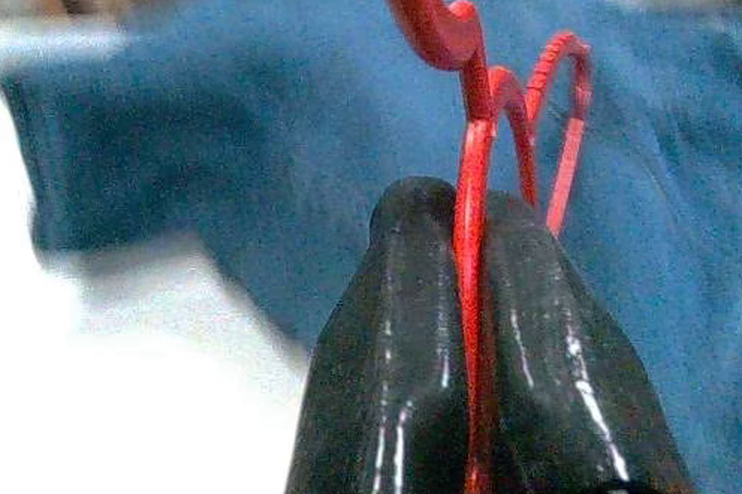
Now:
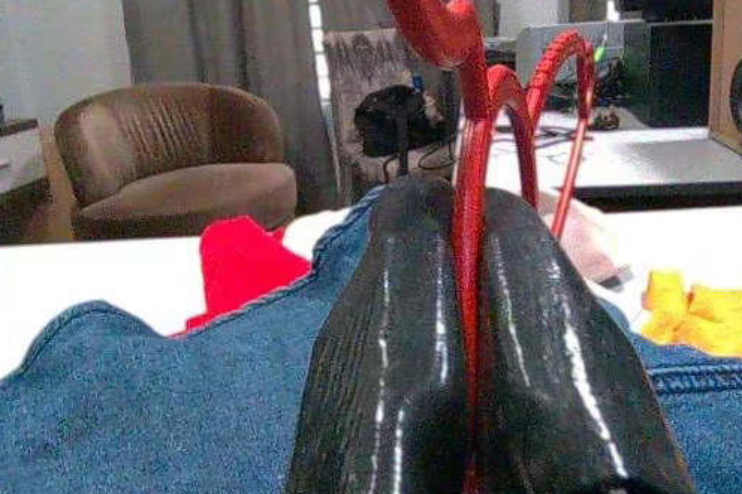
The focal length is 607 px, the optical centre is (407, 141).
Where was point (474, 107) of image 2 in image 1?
on the gripper
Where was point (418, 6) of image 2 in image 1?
on the gripper
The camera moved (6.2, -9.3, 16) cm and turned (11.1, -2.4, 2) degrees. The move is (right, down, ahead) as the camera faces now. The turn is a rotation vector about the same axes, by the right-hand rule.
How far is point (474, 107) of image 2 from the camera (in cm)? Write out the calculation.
Same point in image 1: it moves with the camera, so can't triangulate
Estimated depth ≈ 9.0 cm
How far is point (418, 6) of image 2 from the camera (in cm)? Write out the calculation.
Same point in image 1: it moves with the camera, so can't triangulate
Estimated depth ≈ 6.5 cm
